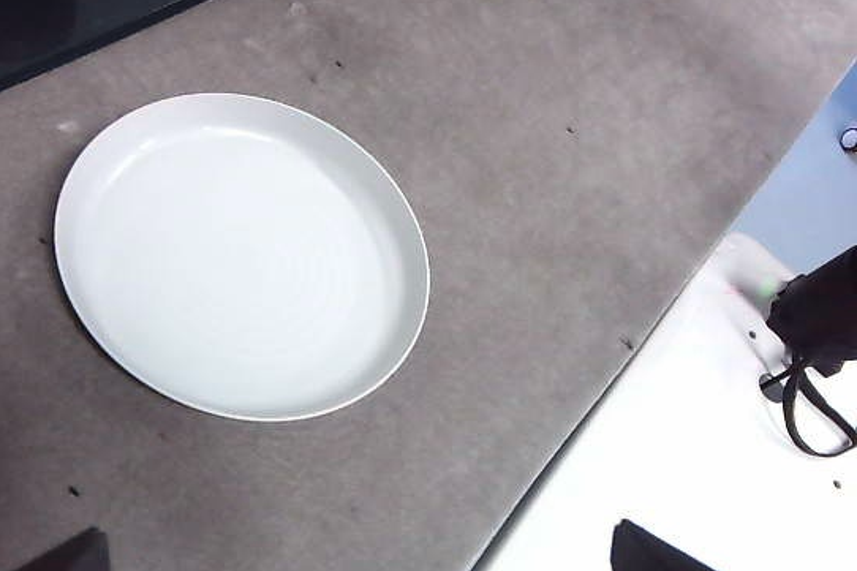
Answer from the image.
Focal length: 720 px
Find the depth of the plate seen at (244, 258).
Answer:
Around 0.371 meters.
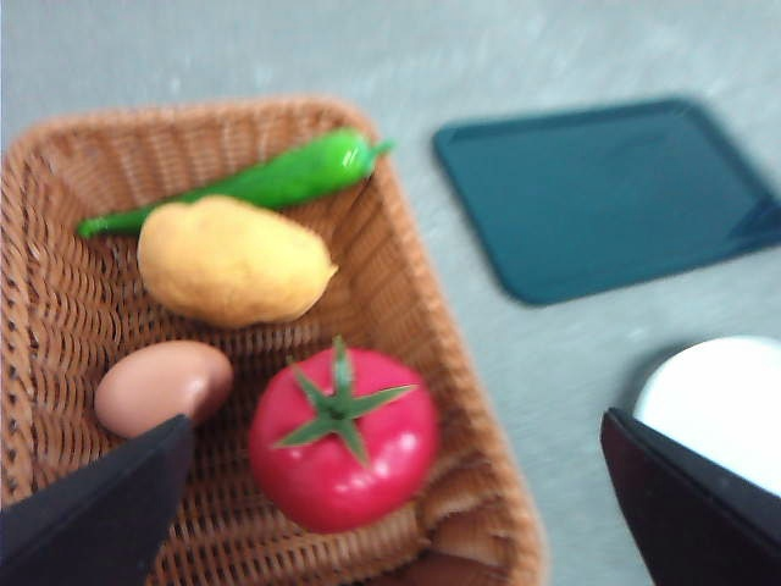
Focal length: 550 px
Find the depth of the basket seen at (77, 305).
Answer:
Around 0.276 meters.
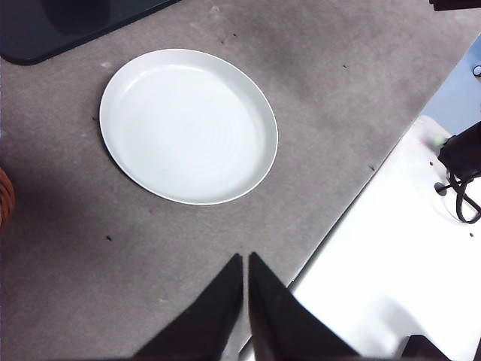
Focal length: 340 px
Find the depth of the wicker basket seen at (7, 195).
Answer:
Around 0.237 meters.
